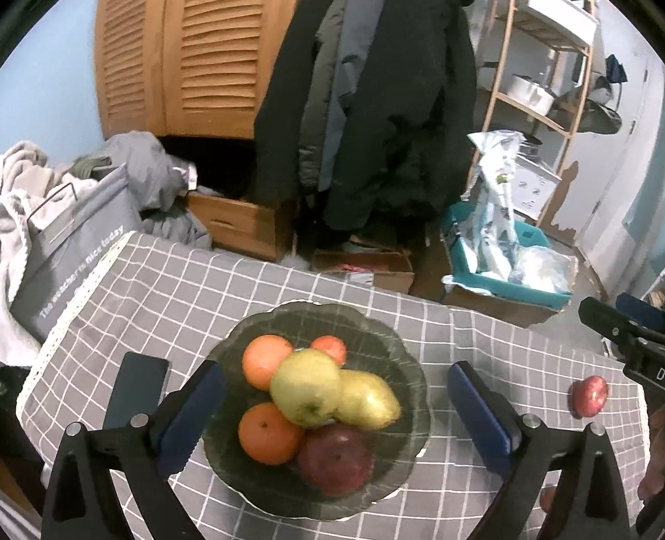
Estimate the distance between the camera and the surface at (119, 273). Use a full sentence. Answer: Seen from the camera, the surface at (119, 273) lies at a depth of 354 millimetres.
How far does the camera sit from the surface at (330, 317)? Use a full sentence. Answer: The surface at (330, 317) appears at a camera distance of 346 millimetres.
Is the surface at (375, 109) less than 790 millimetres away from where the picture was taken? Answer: yes
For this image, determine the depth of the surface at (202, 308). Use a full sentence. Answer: The surface at (202, 308) appears at a camera distance of 355 millimetres.
